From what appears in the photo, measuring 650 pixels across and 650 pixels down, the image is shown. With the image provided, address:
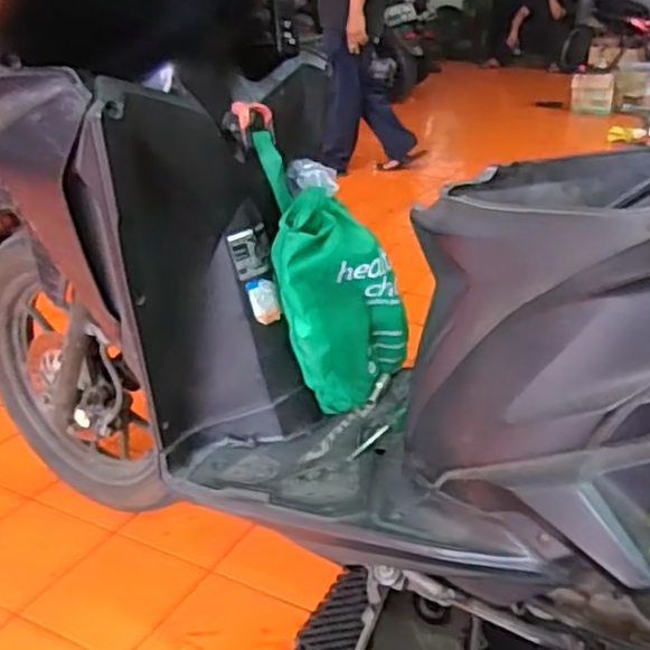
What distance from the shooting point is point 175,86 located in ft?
2.776

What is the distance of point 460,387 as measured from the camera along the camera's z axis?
0.712 m

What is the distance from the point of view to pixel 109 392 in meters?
1.109

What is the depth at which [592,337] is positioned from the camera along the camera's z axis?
58.4cm

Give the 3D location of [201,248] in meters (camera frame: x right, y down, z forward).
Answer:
(-0.148, -0.091, 0.888)

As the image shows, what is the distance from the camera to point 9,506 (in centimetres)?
130.4

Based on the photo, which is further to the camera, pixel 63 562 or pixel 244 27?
pixel 63 562

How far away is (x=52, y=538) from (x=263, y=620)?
0.443 metres

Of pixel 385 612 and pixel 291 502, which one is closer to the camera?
pixel 291 502

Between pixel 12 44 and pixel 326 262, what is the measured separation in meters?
0.411

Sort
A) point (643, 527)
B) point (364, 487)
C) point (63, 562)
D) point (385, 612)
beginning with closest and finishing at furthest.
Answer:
point (643, 527)
point (364, 487)
point (385, 612)
point (63, 562)

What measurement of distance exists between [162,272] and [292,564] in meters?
0.548

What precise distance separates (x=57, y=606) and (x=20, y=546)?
8.07 inches

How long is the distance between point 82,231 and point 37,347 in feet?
1.622

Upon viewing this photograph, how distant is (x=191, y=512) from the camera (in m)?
1.260

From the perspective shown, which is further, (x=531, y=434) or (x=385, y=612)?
(x=385, y=612)

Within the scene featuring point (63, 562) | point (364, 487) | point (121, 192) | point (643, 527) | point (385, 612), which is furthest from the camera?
point (63, 562)

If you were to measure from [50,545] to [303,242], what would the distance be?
2.400 ft

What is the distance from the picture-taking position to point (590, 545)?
1.946 ft

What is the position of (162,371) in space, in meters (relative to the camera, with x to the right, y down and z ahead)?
(-0.197, 0.059, 0.887)

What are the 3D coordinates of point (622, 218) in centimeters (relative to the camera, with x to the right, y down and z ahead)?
(23.6, -8.4, 55.5)

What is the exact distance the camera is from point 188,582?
1.128 m

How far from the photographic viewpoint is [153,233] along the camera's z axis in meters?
0.808
